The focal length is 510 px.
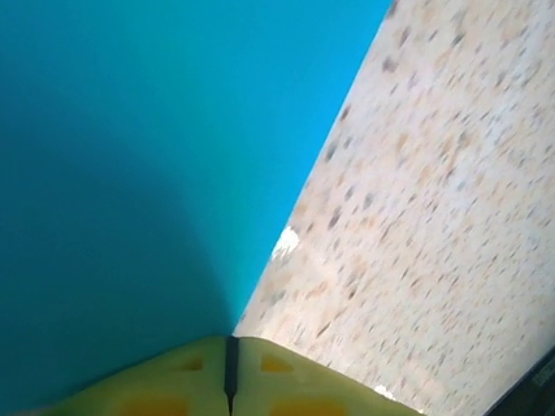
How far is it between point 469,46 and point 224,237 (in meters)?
0.067

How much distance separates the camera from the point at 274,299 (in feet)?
0.326

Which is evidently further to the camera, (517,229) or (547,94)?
(517,229)

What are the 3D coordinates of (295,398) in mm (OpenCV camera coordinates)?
(2, 26, 71)

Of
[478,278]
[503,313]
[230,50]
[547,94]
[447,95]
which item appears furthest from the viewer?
[503,313]

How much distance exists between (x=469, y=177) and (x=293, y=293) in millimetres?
62

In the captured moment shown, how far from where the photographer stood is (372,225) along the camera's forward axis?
112 mm

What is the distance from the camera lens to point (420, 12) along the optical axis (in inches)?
3.48

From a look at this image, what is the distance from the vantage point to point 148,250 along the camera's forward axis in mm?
66

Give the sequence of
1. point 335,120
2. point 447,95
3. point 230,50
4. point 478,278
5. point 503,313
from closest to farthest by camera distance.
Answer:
point 230,50
point 335,120
point 447,95
point 478,278
point 503,313

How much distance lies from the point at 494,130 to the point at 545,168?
0.178ft

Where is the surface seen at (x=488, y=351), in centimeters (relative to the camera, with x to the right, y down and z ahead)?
(9.4, 6.4, 24.1)

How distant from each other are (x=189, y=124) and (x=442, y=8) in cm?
5.8

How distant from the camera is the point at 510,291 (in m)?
0.218

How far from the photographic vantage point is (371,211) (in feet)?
0.356

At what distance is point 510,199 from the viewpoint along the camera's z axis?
165 mm

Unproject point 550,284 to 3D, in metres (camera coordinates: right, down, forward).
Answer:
(0.133, 0.037, 0.264)

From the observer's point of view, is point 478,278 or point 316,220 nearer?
point 316,220

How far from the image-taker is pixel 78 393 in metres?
0.069

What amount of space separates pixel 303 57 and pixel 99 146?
3.1 centimetres

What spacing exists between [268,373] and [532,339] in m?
0.268

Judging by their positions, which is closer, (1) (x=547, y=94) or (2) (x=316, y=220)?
(2) (x=316, y=220)

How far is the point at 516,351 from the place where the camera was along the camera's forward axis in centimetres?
28.6
